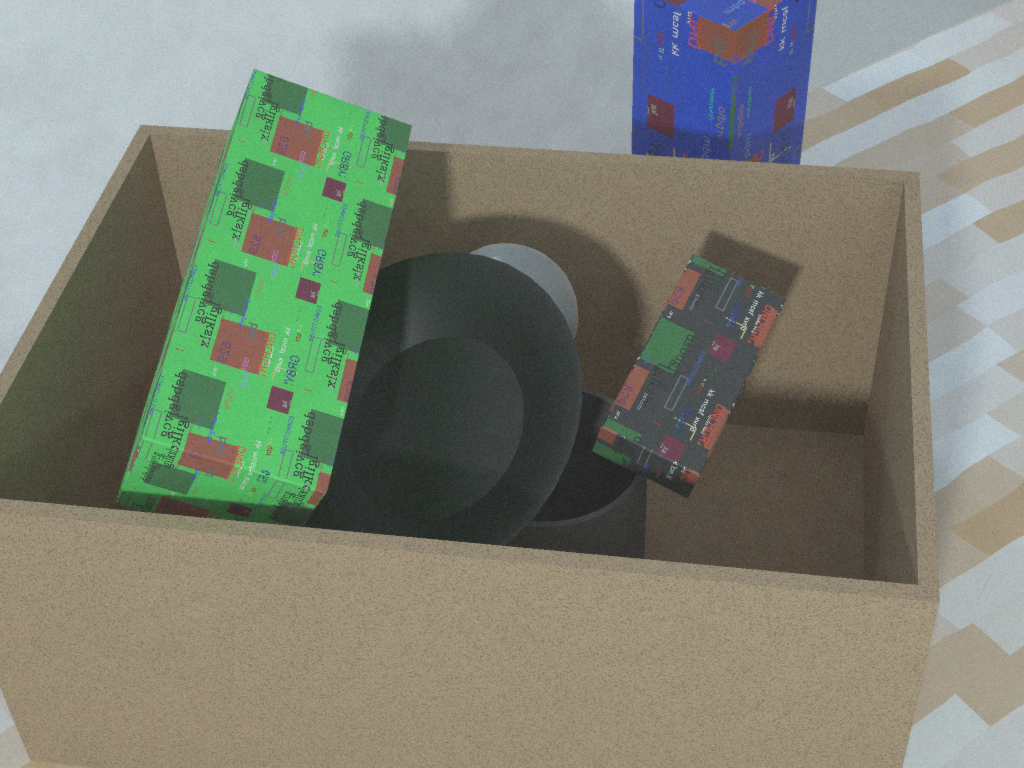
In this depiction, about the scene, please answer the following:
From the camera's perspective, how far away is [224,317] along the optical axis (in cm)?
63.4

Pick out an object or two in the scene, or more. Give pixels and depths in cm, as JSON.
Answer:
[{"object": "box", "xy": [688, 376], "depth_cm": 70.5}]

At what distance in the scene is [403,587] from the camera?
2.012ft

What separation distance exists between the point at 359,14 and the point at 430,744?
75.7 centimetres

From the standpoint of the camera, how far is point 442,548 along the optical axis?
1.966ft

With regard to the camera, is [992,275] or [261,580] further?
[992,275]

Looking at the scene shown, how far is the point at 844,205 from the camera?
0.771 meters

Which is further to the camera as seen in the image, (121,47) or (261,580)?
(121,47)

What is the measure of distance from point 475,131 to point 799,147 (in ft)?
1.875

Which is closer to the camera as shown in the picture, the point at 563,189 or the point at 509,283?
the point at 509,283

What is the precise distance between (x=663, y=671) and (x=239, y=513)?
0.581 ft

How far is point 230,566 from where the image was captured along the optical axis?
0.621m

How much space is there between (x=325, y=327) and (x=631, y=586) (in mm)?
162

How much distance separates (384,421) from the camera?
71.8cm

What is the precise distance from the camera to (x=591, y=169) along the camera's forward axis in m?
0.779

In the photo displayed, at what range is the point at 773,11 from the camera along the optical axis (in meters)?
0.815

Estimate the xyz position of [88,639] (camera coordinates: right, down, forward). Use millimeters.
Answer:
(-174, 105, 668)

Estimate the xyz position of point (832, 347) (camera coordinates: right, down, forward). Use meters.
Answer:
(0.164, -0.019, 0.831)
